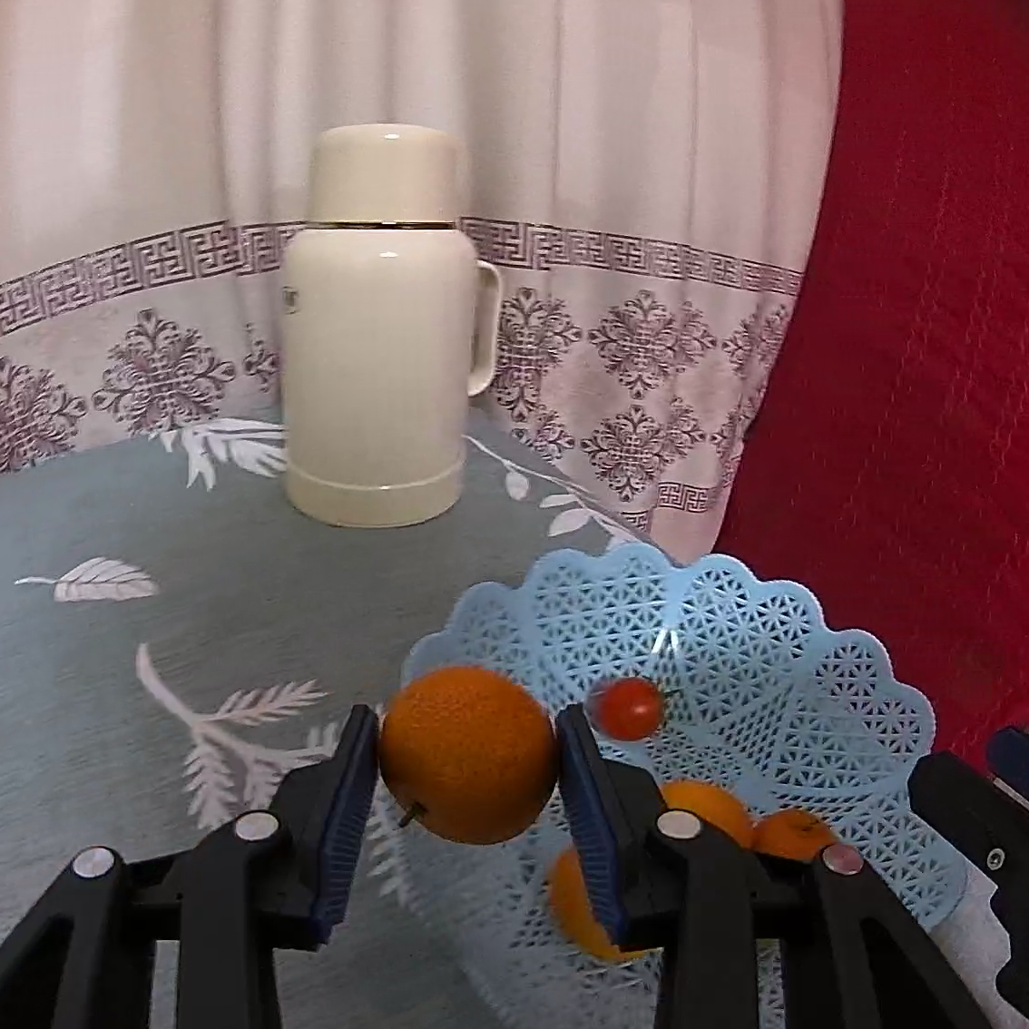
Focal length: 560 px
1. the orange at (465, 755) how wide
4 centimeters
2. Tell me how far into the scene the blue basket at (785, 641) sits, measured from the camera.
23 centimeters
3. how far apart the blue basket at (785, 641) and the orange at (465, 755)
19 centimeters
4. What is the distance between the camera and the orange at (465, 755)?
10 centimeters
